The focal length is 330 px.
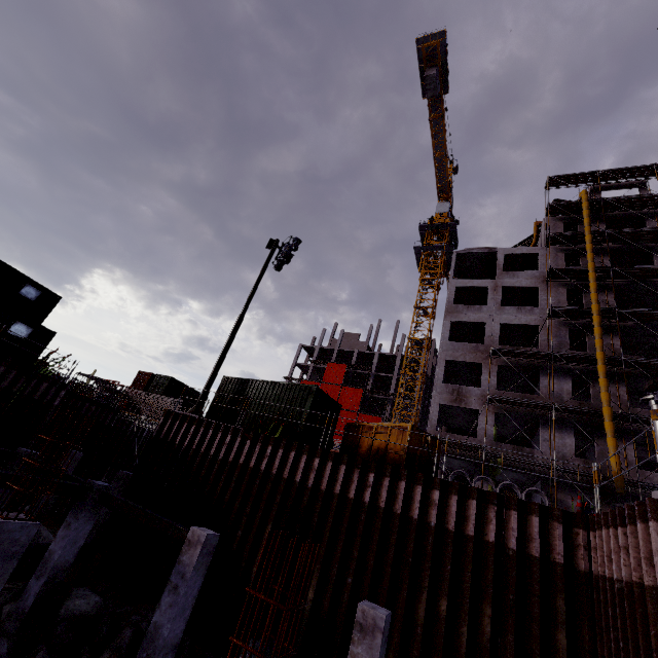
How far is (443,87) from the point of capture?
138 feet

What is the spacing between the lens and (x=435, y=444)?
40.6ft

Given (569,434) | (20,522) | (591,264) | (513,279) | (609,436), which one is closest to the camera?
(20,522)

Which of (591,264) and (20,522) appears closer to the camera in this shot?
(20,522)

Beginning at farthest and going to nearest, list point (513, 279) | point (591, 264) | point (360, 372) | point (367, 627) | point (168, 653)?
point (360, 372)
point (513, 279)
point (591, 264)
point (168, 653)
point (367, 627)

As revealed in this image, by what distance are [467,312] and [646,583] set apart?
87.0 ft

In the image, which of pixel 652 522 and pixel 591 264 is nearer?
pixel 652 522

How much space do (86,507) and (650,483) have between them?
27.4 metres

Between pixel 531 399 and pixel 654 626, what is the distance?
2192 cm

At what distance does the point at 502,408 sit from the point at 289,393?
54.4 ft

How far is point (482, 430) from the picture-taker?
24.5m

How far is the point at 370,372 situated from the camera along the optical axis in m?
57.5

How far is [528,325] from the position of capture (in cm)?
2762

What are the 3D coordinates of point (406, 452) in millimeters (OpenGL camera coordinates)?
(2682, -4280, -11367)

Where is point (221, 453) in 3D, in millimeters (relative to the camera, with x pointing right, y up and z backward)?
(-4217, -4903, -12914)

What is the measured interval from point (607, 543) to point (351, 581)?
20.7ft

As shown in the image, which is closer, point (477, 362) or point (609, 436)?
point (609, 436)

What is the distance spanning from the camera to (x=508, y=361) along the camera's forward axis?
87.0 feet

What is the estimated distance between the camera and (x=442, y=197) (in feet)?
180

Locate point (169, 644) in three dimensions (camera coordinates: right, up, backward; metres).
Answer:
(-3.91, -7.71, -8.05)

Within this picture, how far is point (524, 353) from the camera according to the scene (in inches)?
993

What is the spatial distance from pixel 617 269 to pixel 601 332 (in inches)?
251

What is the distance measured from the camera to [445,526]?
30.5 feet
